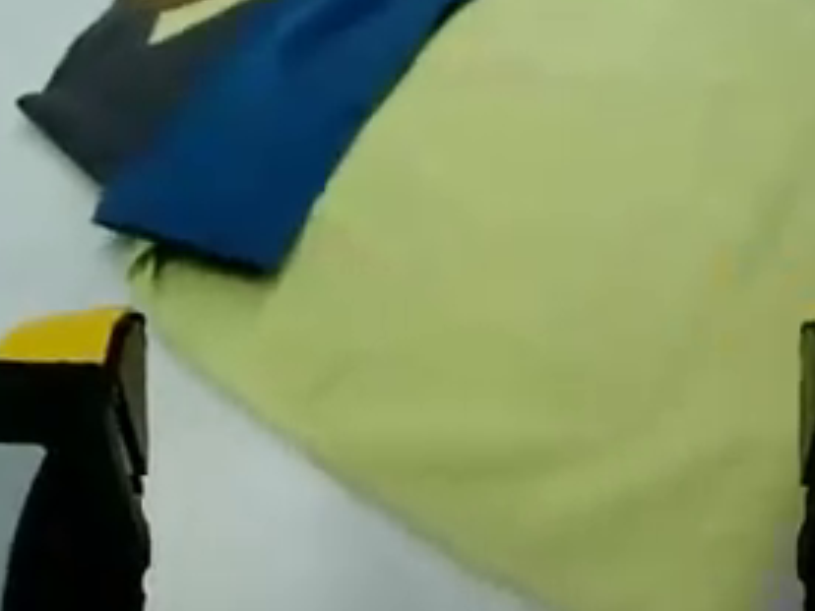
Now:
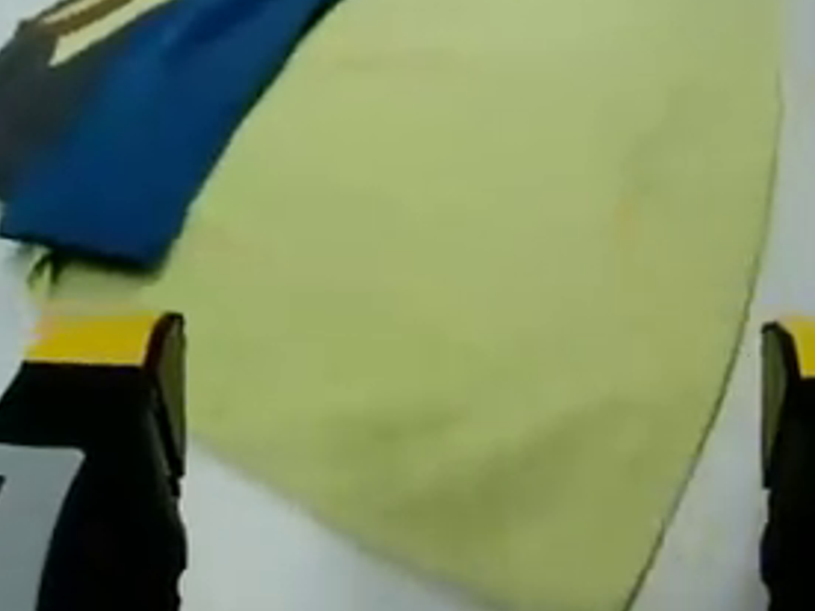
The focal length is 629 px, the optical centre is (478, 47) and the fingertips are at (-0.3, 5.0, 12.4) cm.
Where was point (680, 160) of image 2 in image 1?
[801, 204]
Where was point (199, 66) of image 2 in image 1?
[317, 60]
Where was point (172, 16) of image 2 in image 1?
[285, 3]
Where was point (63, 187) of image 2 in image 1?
[168, 176]
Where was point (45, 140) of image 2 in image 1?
[146, 122]
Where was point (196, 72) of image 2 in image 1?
[314, 66]
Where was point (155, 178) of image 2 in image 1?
[271, 178]
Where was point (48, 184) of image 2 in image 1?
[152, 171]
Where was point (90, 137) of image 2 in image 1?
[197, 124]
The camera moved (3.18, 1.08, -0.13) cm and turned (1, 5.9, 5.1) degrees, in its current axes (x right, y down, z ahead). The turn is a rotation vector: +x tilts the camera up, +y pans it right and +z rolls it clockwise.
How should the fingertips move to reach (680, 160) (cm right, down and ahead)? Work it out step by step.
Same point in image 1: (801, 204)
Lens distortion: too large to triangulate
Depth ≈ 23.3 cm
Right of the camera ≈ 7.9 cm
Down from the camera ≈ 4.4 cm
From the fingertips = (right, down, depth) - fingertips = (7.9, 4.4, 23.3) - (-0.3, 5.0, 12.4) = (8.2, -0.6, 10.9) cm
Is that point where the fingertips would close? no
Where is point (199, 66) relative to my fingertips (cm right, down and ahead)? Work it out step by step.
Same point in image 1: (317, 60)
Lens distortion: too large to triangulate
Depth ≈ 29.4 cm
Right of the camera ≈ -14.0 cm
Down from the camera ≈ 0.9 cm
From the fingertips = (right, down, depth) - fingertips = (-14.0, 0.9, 29.4) - (-0.3, 5.0, 12.4) = (-13.7, -4.1, 17.0) cm
Is that point where the fingertips would close? no
